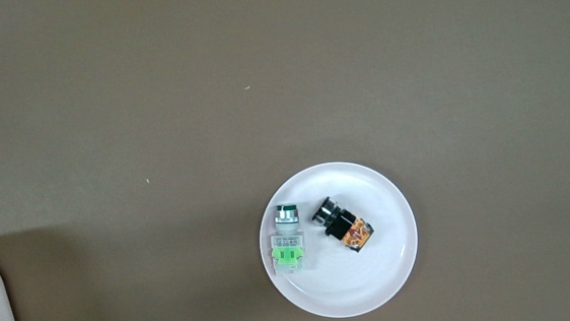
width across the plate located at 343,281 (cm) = 18.6
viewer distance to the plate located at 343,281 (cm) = 47.9
